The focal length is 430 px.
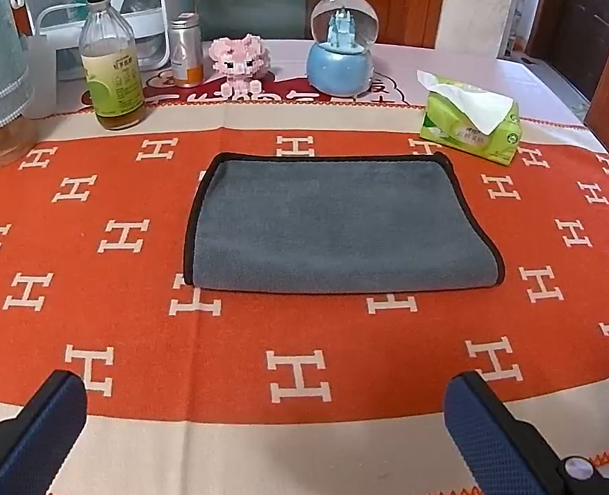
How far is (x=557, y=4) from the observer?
2.486m

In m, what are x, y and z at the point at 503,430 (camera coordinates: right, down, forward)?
(0.047, 0.042, 0.086)

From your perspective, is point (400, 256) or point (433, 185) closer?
point (400, 256)

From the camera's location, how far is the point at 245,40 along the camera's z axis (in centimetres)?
56.6

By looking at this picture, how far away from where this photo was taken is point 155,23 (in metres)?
0.584

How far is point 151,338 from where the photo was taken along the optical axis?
1.112 feet

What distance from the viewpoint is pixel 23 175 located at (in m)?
0.467

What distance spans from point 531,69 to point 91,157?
318.4cm

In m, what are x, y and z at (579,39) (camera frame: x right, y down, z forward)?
(2.079, -1.517, 2.406)

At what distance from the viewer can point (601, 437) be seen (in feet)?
0.963

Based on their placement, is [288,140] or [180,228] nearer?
[180,228]

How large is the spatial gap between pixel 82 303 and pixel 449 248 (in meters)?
0.354

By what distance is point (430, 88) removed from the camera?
500 millimetres

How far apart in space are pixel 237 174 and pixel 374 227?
0.162 meters

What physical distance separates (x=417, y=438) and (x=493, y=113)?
40.8cm

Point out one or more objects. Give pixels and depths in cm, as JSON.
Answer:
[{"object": "can", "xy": [187, 51], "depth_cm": 58.3}, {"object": "bottle", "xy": [111, 62], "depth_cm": 45.9}, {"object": "snow globe", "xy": [344, 44], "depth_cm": 57.2}, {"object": "grey towel", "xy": [337, 228], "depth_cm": 42.3}, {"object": "orange patterned tablecloth", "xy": [97, 284], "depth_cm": 37.0}, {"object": "green tissue pack", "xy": [472, 121], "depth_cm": 47.9}]

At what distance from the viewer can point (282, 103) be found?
597 mm

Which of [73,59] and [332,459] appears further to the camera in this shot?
[73,59]
